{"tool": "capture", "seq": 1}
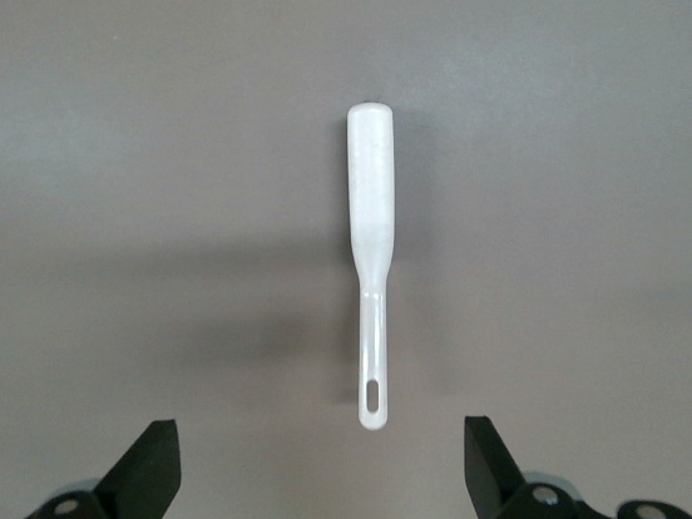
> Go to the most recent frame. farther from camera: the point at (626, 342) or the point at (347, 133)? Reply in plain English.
The point at (626, 342).
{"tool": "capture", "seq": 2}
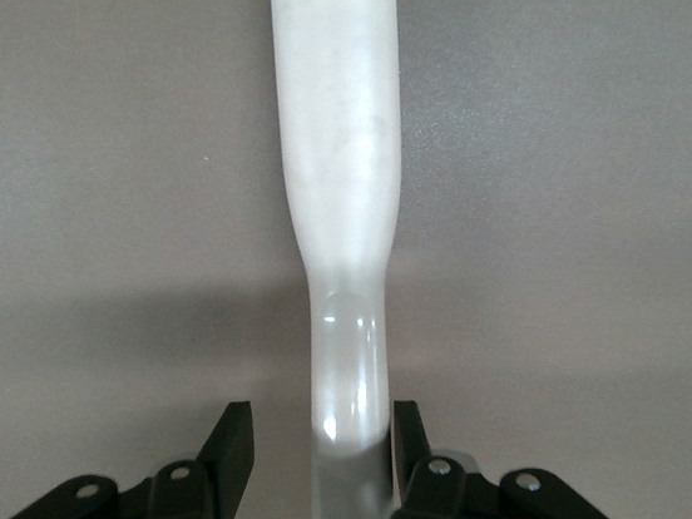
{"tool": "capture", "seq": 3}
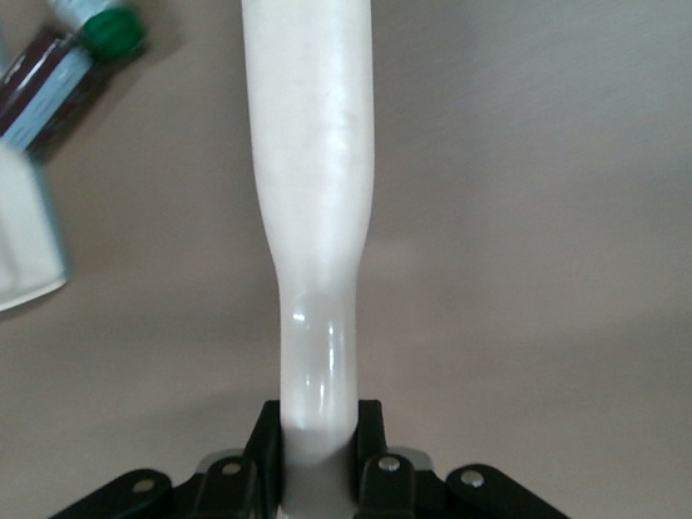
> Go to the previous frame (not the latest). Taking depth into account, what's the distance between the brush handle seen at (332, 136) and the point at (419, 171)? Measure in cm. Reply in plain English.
It comes to 6.4 centimeters.
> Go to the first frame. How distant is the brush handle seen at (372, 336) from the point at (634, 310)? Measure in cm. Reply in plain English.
Approximately 25.7 centimeters.
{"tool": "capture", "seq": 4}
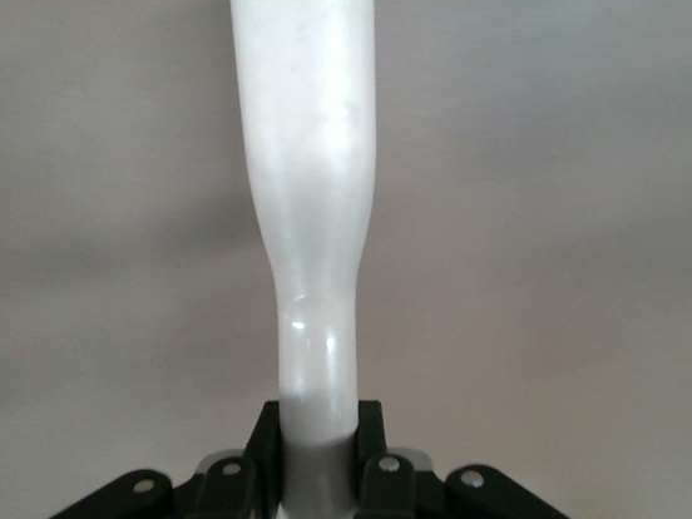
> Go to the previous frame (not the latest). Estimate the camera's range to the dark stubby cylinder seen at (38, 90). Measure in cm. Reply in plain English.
Approximately 19.7 centimeters.
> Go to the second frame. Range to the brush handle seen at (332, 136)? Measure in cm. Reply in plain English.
It's roughly 14.0 centimeters from the lens.
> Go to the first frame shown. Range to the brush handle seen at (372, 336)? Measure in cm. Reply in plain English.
That's 43.2 centimeters.
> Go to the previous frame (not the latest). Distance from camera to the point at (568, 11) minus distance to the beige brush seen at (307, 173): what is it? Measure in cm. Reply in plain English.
By about 4.5 centimeters.
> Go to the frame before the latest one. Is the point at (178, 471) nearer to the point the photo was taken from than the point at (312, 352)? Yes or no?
no
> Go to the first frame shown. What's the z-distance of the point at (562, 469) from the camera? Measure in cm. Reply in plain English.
Its depth is about 50.1 centimeters.
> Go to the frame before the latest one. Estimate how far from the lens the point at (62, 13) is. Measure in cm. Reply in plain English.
Roughly 19.0 centimeters from the viewpoint.
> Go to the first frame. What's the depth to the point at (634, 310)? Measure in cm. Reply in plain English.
It's about 46.1 centimeters away.
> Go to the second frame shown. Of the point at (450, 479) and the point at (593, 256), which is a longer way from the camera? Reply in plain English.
The point at (593, 256) is the more distant one.
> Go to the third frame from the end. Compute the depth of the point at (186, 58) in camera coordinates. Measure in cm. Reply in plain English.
I'd estimate 19.4 centimeters.
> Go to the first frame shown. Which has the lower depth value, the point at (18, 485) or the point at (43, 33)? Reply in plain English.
The nearer one is the point at (43, 33).
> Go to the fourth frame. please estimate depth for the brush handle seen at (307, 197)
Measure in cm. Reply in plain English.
Around 14.1 centimeters.
